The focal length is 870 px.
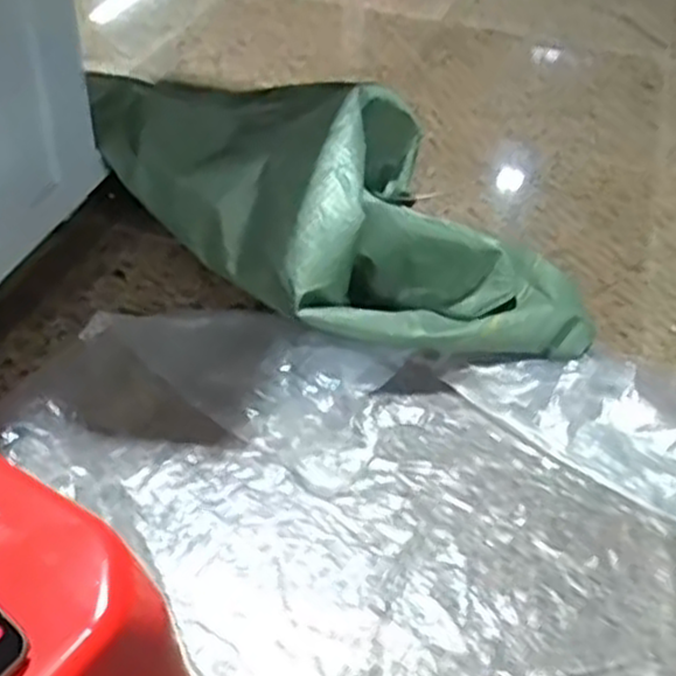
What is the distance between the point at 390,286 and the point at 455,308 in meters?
0.110

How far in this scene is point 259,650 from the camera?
3.186ft

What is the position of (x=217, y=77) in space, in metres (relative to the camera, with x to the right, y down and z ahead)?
(-0.298, -0.645, 2.123)

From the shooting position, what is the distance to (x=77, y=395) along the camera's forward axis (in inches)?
49.26

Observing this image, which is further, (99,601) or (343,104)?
(343,104)

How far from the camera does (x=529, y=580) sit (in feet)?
3.548

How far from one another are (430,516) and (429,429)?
5.99 inches

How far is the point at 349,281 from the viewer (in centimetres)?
136.5

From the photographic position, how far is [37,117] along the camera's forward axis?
128.7 cm

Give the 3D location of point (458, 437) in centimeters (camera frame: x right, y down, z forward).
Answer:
(17.1, 14.1, 124.8)

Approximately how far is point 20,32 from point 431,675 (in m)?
1.004

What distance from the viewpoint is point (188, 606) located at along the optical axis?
3.313 feet

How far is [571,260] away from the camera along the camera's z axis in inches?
62.67

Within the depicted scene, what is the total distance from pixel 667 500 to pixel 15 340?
0.971 meters

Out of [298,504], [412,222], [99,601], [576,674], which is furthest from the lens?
[412,222]

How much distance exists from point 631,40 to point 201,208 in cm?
180.6

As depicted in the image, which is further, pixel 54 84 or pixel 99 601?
pixel 54 84

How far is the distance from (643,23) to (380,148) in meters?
1.425

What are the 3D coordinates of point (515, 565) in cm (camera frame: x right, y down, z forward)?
(22.1, 28.4, 109.7)

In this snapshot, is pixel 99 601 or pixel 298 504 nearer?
pixel 99 601

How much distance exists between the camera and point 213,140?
1.516 metres

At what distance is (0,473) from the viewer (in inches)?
20.57

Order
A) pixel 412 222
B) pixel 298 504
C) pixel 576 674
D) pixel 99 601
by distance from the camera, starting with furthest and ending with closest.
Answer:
1. pixel 412 222
2. pixel 298 504
3. pixel 576 674
4. pixel 99 601
